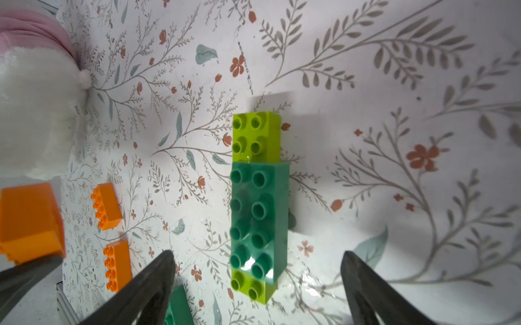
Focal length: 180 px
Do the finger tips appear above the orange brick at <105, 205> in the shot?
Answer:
No.
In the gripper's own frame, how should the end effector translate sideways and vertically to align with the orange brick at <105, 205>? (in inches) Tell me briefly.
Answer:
Go 9.6 inches left and 4.0 inches down.
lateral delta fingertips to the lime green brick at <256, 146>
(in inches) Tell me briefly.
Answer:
About 0.1 inches left, I think.
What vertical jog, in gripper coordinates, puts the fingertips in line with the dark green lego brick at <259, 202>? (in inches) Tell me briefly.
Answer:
Move the gripper 0.9 inches up.
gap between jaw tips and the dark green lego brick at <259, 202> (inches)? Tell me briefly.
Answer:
It's 1.1 inches.
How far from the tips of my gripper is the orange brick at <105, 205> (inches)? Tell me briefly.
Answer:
approx 12.2 inches
